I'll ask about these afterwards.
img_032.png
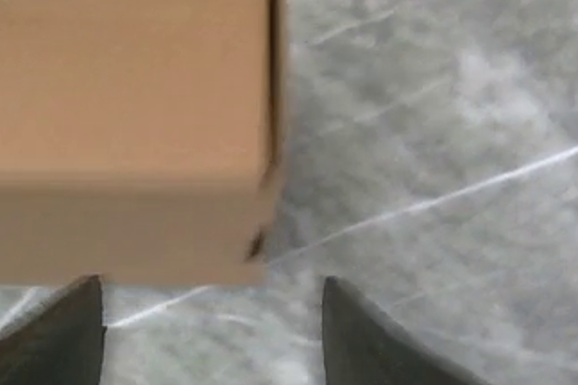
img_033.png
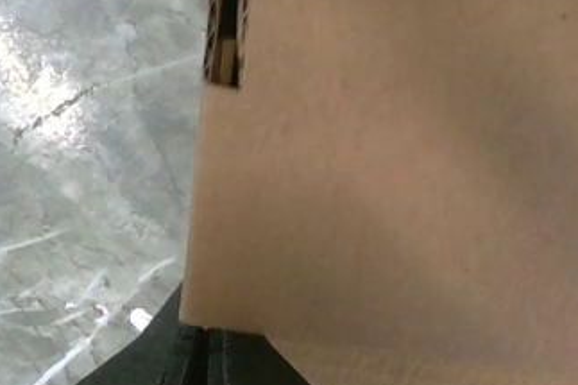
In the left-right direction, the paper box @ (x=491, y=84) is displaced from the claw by 3.8 centimetres to the right.
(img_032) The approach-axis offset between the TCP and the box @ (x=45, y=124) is 3.5 centimetres.
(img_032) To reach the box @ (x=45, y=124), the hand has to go left.
